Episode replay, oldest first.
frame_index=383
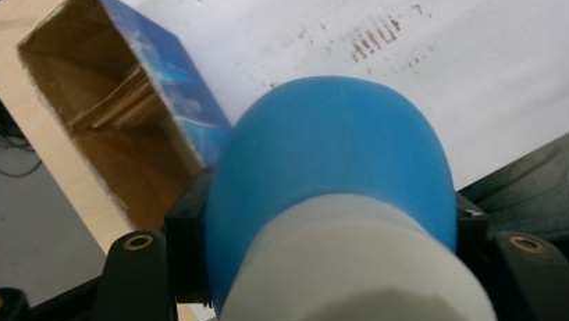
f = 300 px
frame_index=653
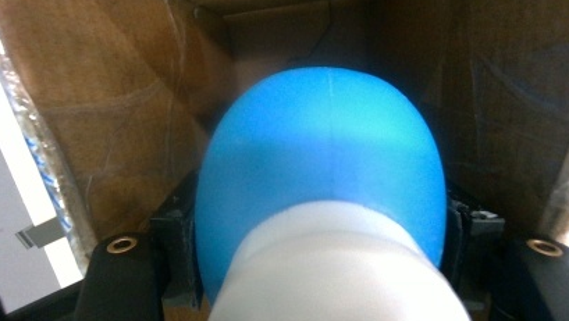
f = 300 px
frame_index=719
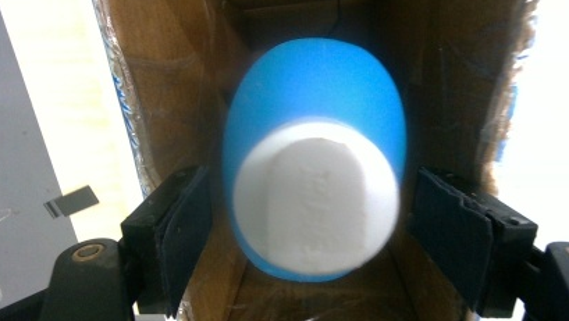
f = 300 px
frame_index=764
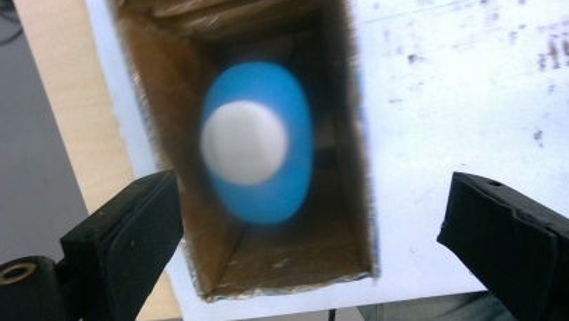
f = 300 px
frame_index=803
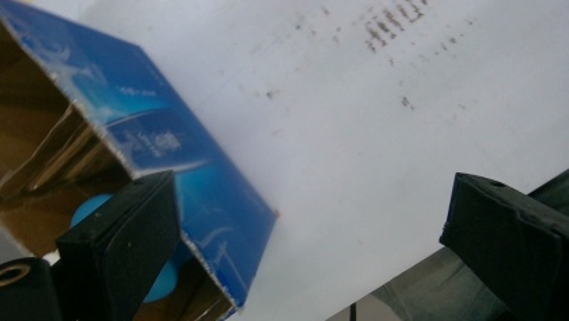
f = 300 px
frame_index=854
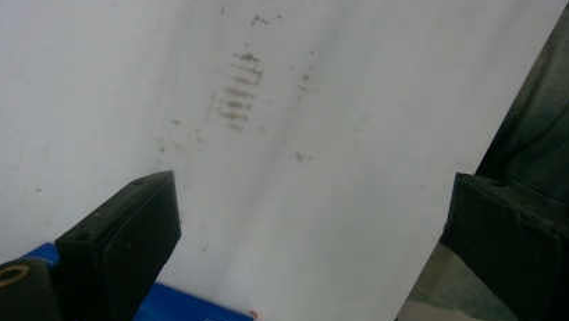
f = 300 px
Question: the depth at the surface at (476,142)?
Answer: 28.3 centimeters

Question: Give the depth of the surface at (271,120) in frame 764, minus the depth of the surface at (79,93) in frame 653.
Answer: 4.9 centimeters

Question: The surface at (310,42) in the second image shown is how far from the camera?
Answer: 19.9 centimeters

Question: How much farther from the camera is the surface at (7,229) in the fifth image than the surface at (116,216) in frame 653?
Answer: 12.6 centimeters

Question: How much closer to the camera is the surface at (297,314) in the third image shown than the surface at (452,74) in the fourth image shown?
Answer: 14.3 centimeters

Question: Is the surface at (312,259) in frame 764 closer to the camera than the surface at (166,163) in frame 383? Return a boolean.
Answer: true

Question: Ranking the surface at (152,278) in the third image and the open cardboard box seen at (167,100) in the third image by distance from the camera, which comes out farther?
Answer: the open cardboard box seen at (167,100) in the third image

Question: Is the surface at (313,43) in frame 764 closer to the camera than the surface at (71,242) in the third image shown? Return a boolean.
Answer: true

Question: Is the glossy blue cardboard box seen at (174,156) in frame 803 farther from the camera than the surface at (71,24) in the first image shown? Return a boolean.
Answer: false

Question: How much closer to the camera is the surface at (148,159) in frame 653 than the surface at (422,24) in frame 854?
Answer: 17.6 centimeters

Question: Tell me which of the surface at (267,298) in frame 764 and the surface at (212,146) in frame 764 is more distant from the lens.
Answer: the surface at (267,298) in frame 764

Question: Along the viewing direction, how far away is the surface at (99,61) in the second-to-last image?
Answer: 22.5 centimeters

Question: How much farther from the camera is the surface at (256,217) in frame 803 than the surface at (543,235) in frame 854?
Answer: 23.4 centimeters

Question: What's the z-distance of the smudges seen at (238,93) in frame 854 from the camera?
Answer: 28.5 centimeters

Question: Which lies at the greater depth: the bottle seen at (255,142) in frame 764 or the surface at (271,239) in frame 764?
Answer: the surface at (271,239) in frame 764

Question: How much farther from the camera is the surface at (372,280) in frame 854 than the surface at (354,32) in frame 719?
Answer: 9.8 centimeters

